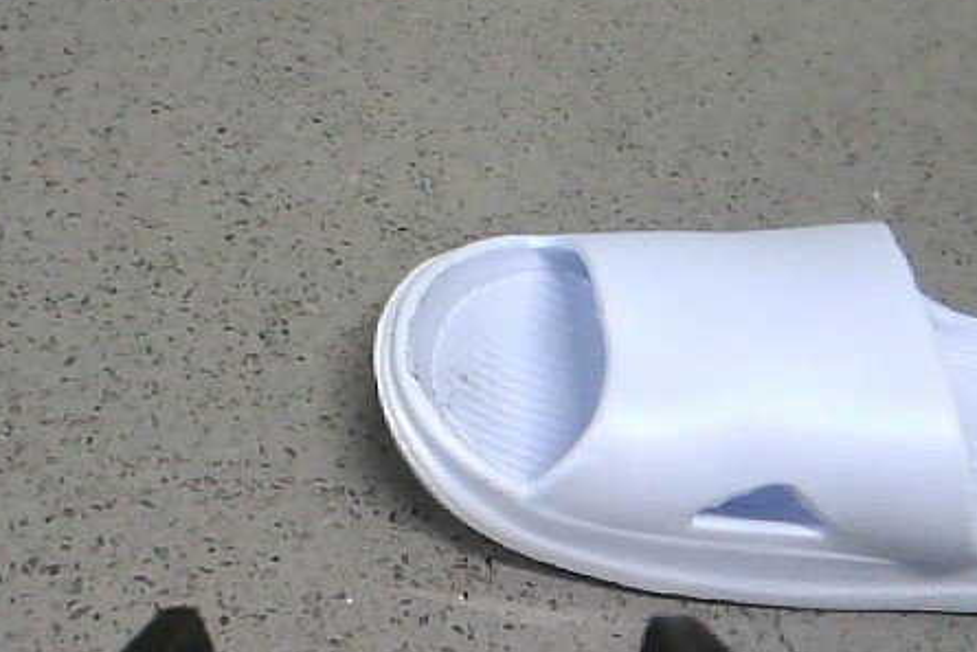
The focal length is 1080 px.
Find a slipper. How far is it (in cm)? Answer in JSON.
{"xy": [747, 418], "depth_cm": 23.1}
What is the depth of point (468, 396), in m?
0.249
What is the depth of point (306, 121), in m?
0.326
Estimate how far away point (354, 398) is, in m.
0.270
